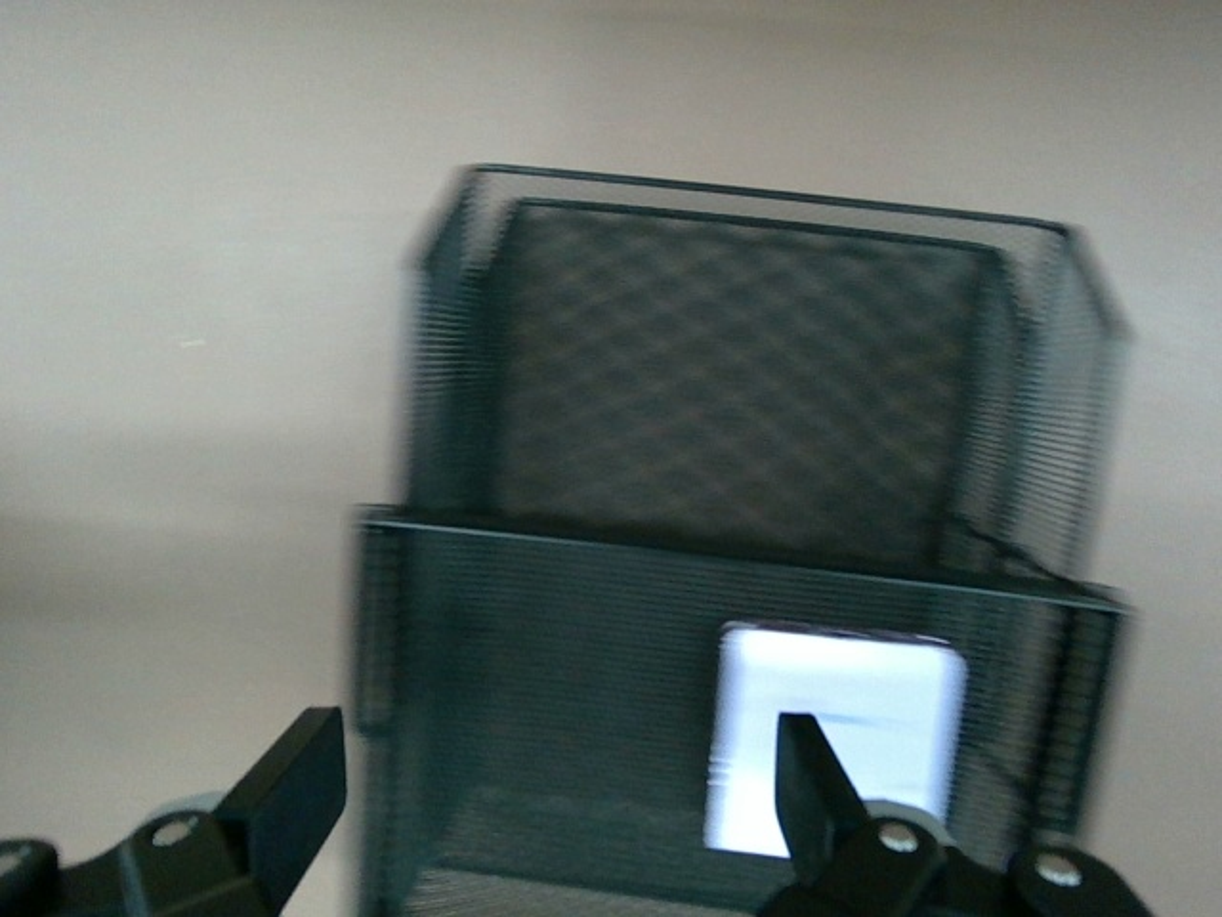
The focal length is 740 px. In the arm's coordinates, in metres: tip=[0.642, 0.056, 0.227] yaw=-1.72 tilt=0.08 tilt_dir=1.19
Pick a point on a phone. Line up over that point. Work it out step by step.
Phone: at (884, 692)
Spot straight below the gripper: (625, 532)
Gap right in the picture: about 0.095 m
Gap up in the picture: about -0.028 m
Picture right, in the arm's axes = (cos(yaw), sin(yaw)) = (cos(-1.72), sin(-1.72)) = (-0.149, -0.989)
Picture up, in the arm's axes = (-sin(yaw), cos(yaw)) = (0.989, -0.149)
Move = gap right * picture right + gap up * picture up = 0.095 * (-0.149, -0.989) + (-0.028) * (0.989, -0.149) = (-0.042, -0.090) m
Goal = tip + move = (0.642, 0.056) + (-0.042, -0.090) = (0.600, -0.034) m
Length of the move = sqrt((-0.042)^2 + (-0.090)^2) = 0.099 m
Already lined up (within 0.02 m)? 0.099 >= 0.02, so no
